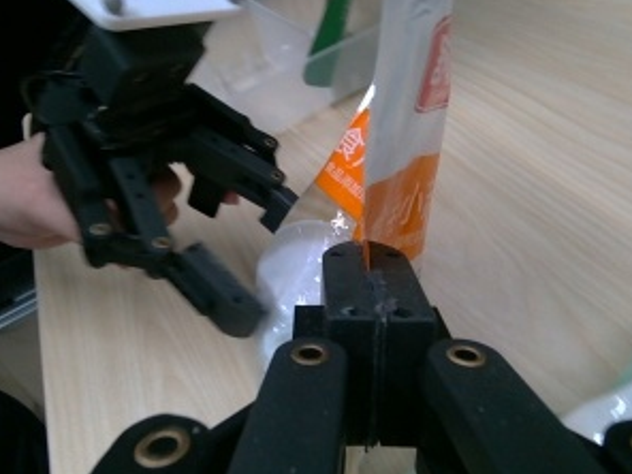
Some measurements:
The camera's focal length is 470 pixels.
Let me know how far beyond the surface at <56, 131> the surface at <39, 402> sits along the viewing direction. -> ~18.5 cm
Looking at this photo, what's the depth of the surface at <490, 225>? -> ~26.7 cm
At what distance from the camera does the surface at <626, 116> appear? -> ~29.8 cm
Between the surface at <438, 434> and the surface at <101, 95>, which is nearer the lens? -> the surface at <438, 434>
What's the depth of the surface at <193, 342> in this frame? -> ~26.2 cm
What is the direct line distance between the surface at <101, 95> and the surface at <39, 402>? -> ~30.0 cm
